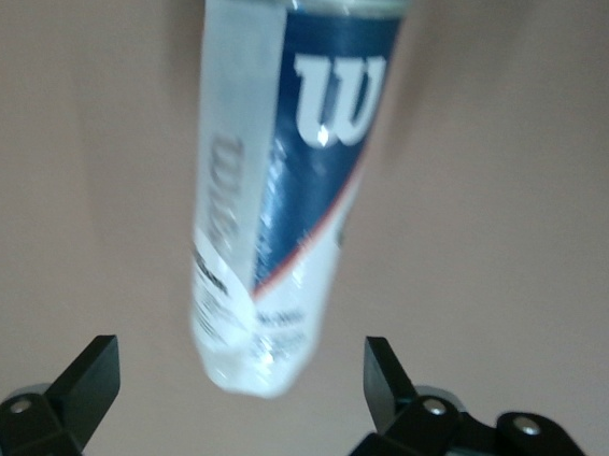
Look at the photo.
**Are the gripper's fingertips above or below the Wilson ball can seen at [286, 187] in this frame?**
Below

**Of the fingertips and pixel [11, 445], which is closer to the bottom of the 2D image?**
Pixel [11, 445]

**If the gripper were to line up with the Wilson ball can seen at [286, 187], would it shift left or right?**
Right

